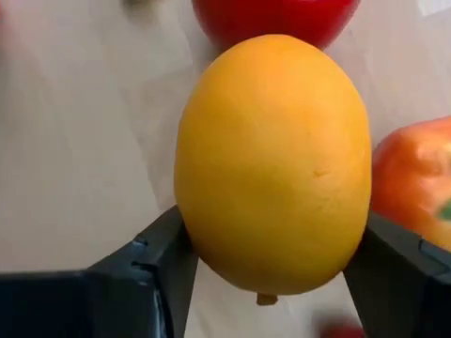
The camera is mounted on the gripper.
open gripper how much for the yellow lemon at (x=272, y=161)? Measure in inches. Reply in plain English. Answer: Edge to edge, the yellow lemon at (x=272, y=161) spans 2.0 in.
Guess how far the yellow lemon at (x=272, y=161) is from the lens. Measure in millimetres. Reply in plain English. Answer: In this image, the depth of the yellow lemon at (x=272, y=161) is roughly 67 mm.
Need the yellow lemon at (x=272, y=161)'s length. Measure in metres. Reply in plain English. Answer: The real-world length of the yellow lemon at (x=272, y=161) comes to approximately 0.073 m.
